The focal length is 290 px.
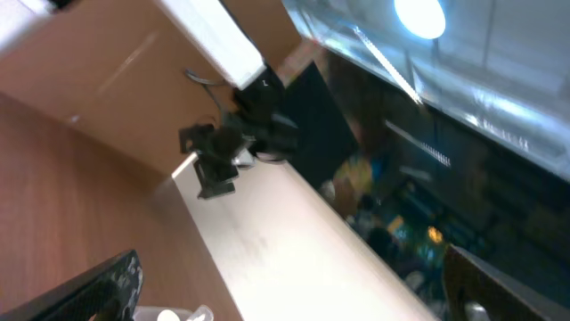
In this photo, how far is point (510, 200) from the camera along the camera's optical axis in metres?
2.644

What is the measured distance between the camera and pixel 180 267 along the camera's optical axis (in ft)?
2.487

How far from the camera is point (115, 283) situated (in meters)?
0.076

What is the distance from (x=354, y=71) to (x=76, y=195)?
303.5cm

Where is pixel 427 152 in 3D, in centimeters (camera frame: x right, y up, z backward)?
(157.6, 8.1, -313.7)

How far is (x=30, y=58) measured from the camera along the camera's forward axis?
2.455ft

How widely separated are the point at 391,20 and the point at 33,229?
229.8 centimetres

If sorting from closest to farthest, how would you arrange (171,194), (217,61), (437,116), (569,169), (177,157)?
1. (217,61)
2. (171,194)
3. (177,157)
4. (569,169)
5. (437,116)

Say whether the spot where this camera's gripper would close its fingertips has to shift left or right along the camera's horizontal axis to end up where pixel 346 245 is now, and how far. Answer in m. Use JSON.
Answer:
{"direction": "right", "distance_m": 0.168}

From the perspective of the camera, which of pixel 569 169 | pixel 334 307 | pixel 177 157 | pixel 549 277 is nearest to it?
pixel 334 307

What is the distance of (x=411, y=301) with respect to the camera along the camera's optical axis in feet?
2.116

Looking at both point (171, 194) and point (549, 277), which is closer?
point (171, 194)

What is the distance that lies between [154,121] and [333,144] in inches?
37.97

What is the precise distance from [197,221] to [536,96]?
214.8cm

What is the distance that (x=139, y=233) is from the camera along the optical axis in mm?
736

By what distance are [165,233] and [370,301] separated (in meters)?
0.581

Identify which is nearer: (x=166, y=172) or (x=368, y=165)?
(x=166, y=172)

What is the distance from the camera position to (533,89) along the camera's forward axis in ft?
5.851

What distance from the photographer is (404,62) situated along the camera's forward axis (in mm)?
2382

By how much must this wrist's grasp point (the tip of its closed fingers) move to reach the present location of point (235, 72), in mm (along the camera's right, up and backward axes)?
(-61, 148, -284)

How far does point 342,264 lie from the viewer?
2.446 ft

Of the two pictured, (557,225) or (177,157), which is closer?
(177,157)

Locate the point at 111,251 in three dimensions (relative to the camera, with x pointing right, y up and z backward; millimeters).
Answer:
(-364, -195, -612)

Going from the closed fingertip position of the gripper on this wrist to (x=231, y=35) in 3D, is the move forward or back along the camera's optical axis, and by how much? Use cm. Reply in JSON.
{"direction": "forward", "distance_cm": 26.1}

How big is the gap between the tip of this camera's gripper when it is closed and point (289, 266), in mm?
760

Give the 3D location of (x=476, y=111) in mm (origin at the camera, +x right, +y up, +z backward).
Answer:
(1542, 377, -2271)

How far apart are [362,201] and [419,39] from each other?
1.730 m
